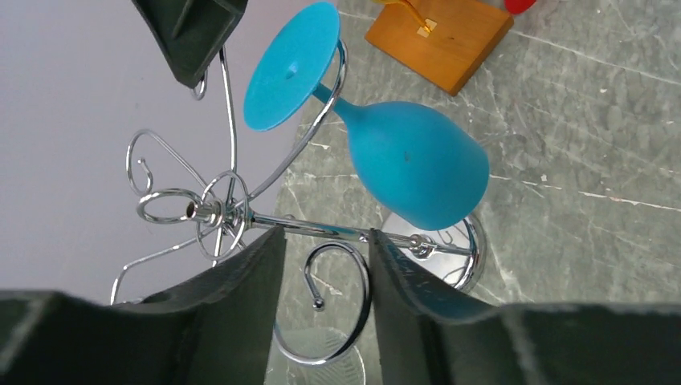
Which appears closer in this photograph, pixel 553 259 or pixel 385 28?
pixel 553 259

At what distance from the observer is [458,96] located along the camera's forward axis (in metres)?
0.486

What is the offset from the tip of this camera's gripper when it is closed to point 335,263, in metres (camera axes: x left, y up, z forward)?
(0.001, -0.094, 0.415)

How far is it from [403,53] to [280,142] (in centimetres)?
28.1

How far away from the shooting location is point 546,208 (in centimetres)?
38.9

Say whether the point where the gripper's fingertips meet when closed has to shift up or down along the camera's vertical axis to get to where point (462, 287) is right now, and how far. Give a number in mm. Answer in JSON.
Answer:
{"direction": "down", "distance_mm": 98}

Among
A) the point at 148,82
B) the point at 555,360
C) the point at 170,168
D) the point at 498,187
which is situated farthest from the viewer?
the point at 170,168

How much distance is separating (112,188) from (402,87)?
1.509 feet

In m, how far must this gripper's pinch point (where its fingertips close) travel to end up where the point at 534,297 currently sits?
0.333

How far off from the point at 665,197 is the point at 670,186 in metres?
0.011

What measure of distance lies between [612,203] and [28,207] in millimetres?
678

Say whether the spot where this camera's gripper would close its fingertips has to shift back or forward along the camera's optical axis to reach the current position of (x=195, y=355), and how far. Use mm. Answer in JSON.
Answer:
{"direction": "back", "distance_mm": 92}

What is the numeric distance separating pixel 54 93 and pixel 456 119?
1.703 ft

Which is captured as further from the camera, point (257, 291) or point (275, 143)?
point (275, 143)

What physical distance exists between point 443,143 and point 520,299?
0.255 meters

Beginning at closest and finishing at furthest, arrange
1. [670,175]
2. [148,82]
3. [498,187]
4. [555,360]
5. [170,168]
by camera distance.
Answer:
[555,360]
[670,175]
[498,187]
[148,82]
[170,168]

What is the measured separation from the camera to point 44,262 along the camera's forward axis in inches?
17.96

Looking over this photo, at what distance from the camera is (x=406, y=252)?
0.465 m

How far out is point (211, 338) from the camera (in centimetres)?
6.1

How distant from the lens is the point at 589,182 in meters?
0.369

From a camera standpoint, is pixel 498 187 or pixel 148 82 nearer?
pixel 498 187

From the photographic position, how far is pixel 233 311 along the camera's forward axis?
75 mm

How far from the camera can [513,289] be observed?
394mm

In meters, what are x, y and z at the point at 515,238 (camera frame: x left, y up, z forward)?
(-0.205, -0.051, 0.404)

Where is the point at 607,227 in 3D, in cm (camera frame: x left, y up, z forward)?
(-27.5, -3.4, 35.1)

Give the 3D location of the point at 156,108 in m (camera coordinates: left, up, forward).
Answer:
(0.272, 0.128, 0.511)

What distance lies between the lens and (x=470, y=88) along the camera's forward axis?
1.566 ft
